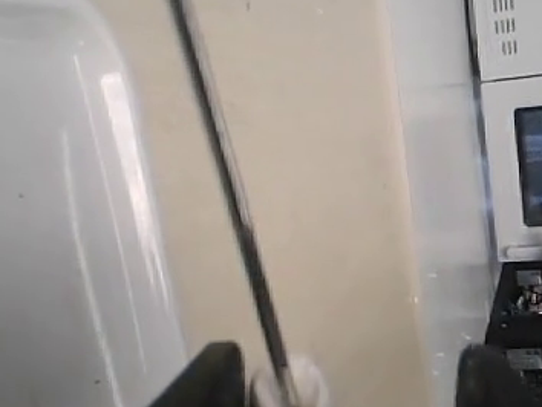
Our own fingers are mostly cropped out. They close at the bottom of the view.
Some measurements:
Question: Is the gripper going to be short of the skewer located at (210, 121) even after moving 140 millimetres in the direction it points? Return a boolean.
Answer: True

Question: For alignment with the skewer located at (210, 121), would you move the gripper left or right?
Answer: Left

